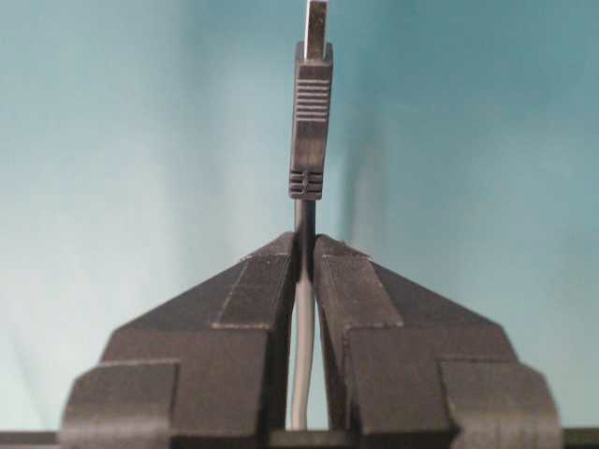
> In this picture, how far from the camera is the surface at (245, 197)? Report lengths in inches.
The surface at (245, 197) sits about 7.8 inches away.
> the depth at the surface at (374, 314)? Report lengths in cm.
9.1 centimeters, roughly.
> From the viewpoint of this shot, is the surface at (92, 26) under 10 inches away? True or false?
true
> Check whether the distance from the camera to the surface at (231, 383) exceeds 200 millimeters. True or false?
false
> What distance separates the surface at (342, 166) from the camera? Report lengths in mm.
Somewhere near 191 millimeters.
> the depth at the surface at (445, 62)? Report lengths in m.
Somewhere near 0.172 meters.
